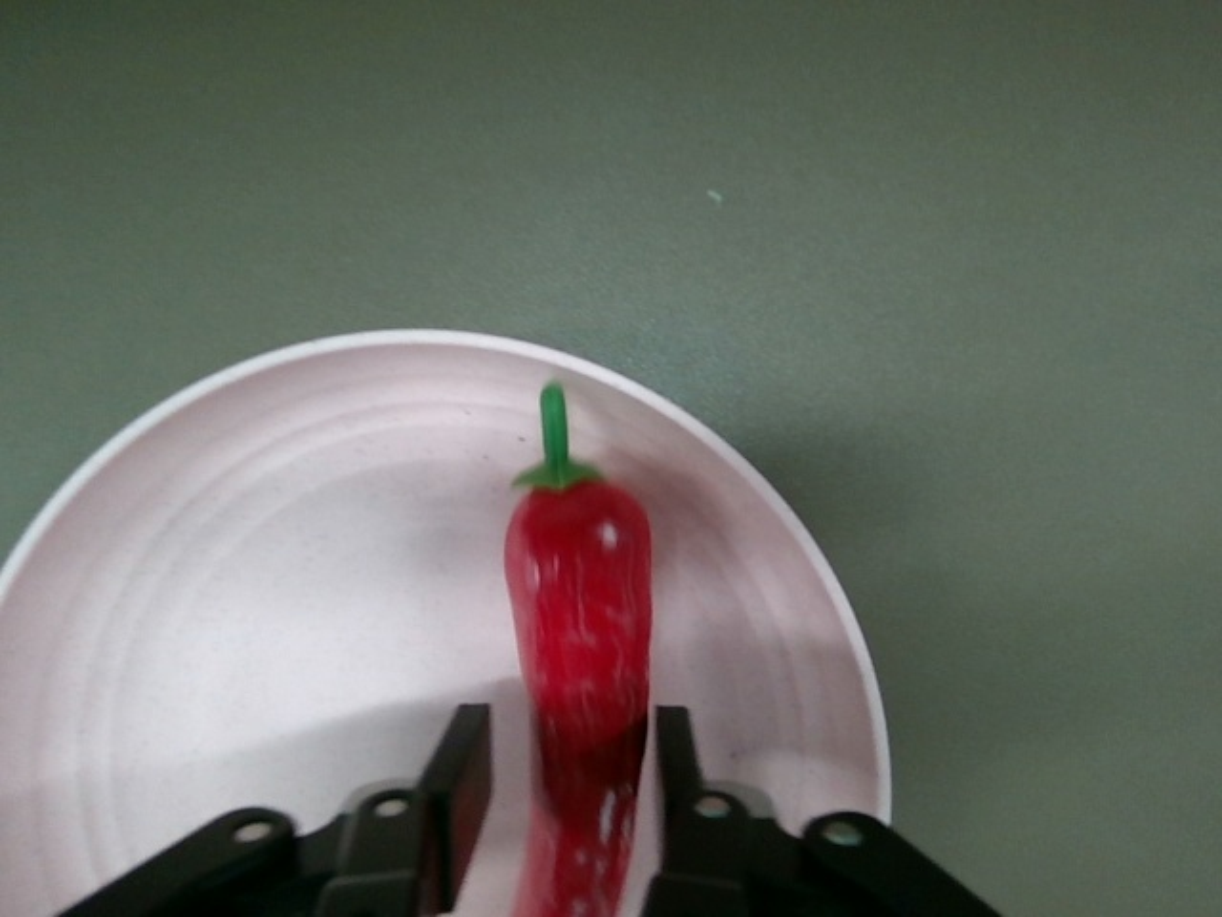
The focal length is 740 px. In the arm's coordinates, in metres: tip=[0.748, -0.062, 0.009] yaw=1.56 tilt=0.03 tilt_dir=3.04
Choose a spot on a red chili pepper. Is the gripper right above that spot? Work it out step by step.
Red chili pepper: pixel (575, 572)
Going straight down, the gripper lands at: (570, 746)
Gap right in the image ~ 0.004 m
Gap up in the image ~ 0.044 m
Image right, in the arm's axes = (cos(yaw), sin(yaw)) = (cos(1.56), sin(1.56)) = (0.011, 1.000)
Image up, in the arm's axes = (-sin(yaw), cos(yaw)) = (-1.000, 0.011)
Move = gap right * image right + gap up * image up = 0.004 * (0.011, 1.000) + 0.044 * (-1.000, 0.011) = (-0.044, 0.004) m
New position = tip + move = (0.748, -0.062) + (-0.044, 0.004) = (0.704, -0.058) m
Length of the move = sqrt((-0.044)**2 + 0.004**2) = 0.044 m
Lined up (within 0.02 m)? 0.044 >= 0.02, so no
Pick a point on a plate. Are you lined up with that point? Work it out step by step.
Plate: pixel (249, 572)
Going straight down, the gripper lands at: (570, 746)
Gap right in the image ~ -0.074 m
Gap up in the image ~ 0.039 m
Image right, in the arm's axes = (cos(yaw), sin(yaw)) = (cos(1.56), sin(1.56)) = (0.011, 1.000)
Image up, in the arm's axes = (-sin(yaw), cos(yaw)) = (-1.000, 0.011)
Move = gap right * image right + gap up * image up = -0.074 * (0.011, 1.000) + 0.039 * (-1.000, 0.011) = (-0.040, -0.074) m
New position = tip + move = (0.748, -0.062) + (-0.040, -0.074) = (0.708, -0.136) m
Length of the move = sqrt((-0.040)**2 + (-0.074)**2) = 0.084 m
Lined up (within 0.02 m)? 0.084 >= 0.02, so no
